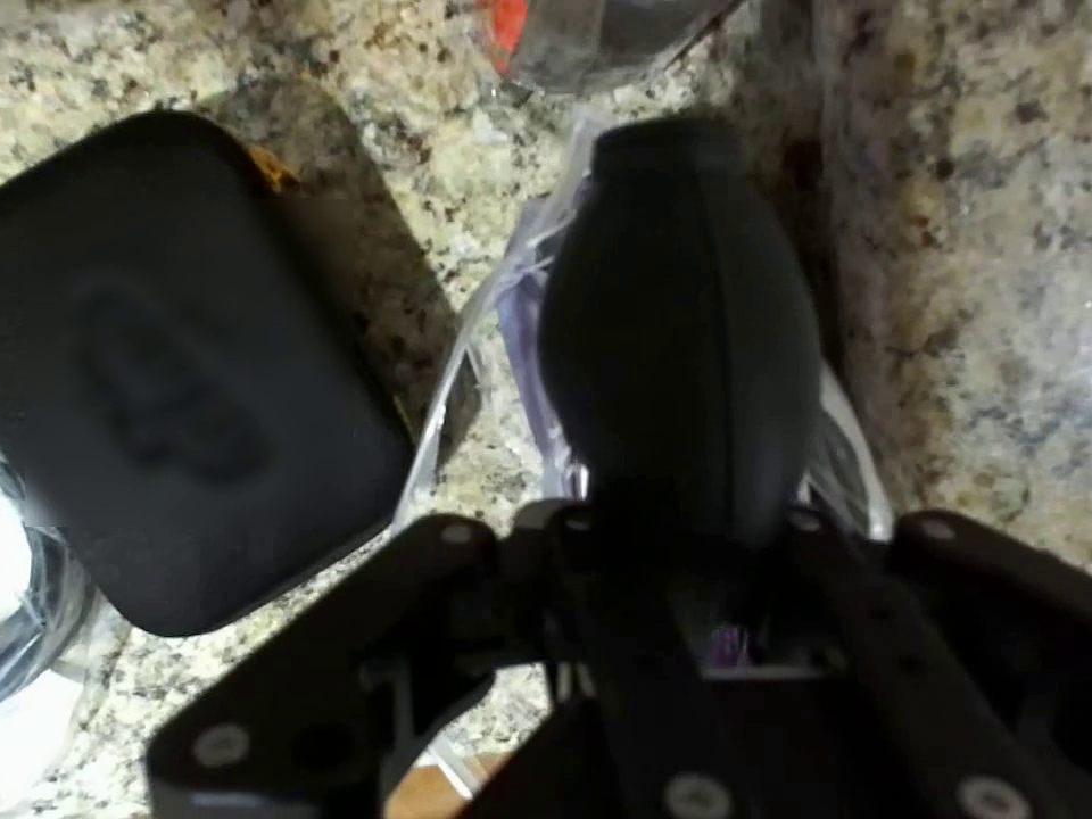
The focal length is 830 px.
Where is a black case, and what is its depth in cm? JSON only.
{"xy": [134, 328], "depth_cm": 21.8}
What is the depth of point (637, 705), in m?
0.080
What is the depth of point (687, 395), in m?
0.122
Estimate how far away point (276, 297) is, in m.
0.223
